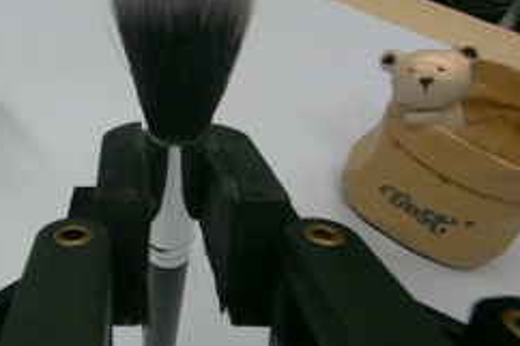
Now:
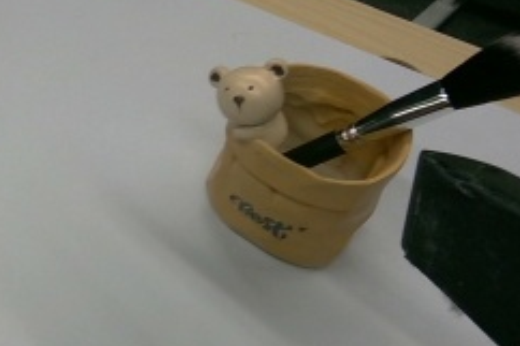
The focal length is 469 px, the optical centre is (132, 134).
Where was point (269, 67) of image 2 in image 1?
[459, 50]
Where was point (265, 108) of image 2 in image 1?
[452, 91]
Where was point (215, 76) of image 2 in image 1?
[389, 59]
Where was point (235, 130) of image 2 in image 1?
[407, 114]
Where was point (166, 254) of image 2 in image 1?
hidden
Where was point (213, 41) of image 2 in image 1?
[321, 41]
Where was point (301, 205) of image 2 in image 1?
[477, 196]
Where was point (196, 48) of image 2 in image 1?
[304, 46]
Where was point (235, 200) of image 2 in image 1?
[386, 192]
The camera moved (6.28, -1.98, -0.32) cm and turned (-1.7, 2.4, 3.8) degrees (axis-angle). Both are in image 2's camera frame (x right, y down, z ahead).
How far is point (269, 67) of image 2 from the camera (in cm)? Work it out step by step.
Same point in image 1: (459, 50)
Lens distortion: small
With the camera's turn undone = (459, 50) rotated by (1.7, -2.4, -3.8) degrees = (426, 18)
Parallax in x = 426 - 269 = 157 px
Pixels from centre = 426 - 132 = 294 px
Depth = (focal length * move right - pixels from centre * move ahead) / parallax = (469 * 6.28 - 294 * (-0.32)) / 157 = (2945.32 - (-94.08)) / 157 = 3039.4 / 157 = 19.4 cm
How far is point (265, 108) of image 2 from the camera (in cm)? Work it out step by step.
Same point in image 1: (452, 91)
Lens distortion: small
With the camera's turn undone = (452, 91) rotated by (1.7, -2.4, -3.8) degrees = (421, 58)
Parallax in x = 421 - 265 = 156 px
Pixels from centre = 421 - 132 = 289 px
Depth = (focal length * move right - pixels from centre * move ahead) / parallax = (469 * 6.28 - 289 * (-0.32)) / 156 = (2945.32 - (-92.48)) / 156 = 3037.8 / 156 = 19.5 cm
